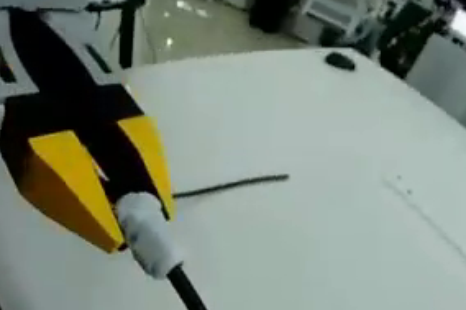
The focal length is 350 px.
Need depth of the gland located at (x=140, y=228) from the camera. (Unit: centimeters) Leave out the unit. 12.0
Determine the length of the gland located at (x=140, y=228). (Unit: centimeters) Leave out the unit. 3.3
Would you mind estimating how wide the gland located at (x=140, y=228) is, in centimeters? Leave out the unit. 1.5
